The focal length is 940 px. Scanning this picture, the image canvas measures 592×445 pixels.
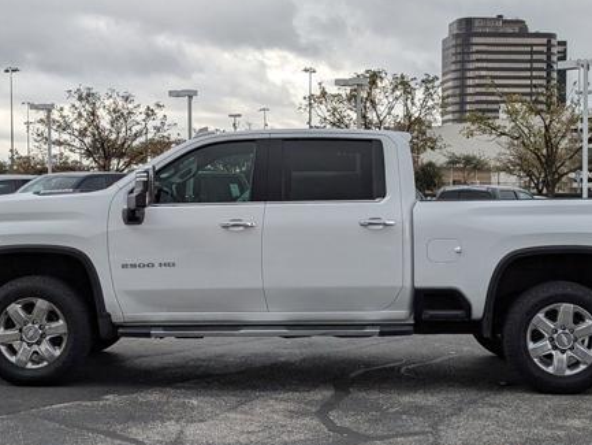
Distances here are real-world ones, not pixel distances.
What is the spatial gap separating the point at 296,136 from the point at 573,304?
250 centimetres

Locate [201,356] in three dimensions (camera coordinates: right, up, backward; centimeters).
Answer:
(-89, -126, -889)

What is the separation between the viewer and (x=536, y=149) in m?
47.2

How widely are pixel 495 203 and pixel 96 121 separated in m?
42.4

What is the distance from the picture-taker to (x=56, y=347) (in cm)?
738

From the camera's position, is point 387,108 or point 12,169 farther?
point 12,169

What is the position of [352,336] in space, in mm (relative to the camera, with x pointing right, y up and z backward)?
(422, -854, -7118)

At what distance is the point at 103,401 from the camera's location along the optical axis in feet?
22.8

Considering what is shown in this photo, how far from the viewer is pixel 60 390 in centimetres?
732

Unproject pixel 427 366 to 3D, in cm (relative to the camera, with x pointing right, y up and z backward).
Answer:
(117, -128, -841)

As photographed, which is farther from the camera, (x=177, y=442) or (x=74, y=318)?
(x=74, y=318)

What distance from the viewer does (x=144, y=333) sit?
23.9ft

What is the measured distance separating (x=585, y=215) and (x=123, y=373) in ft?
13.2

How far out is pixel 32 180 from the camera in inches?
744

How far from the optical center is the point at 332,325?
7.18m

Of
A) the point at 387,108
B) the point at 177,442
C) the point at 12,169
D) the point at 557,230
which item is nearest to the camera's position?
the point at 177,442

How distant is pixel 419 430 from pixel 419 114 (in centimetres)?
4085

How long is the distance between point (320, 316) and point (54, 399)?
6.79ft

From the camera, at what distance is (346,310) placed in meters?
7.18

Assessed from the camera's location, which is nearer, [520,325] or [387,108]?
[520,325]

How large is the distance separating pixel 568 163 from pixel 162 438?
50.4m

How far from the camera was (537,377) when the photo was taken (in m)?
7.11

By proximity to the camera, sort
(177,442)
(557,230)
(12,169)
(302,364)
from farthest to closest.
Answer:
1. (12,169)
2. (302,364)
3. (557,230)
4. (177,442)
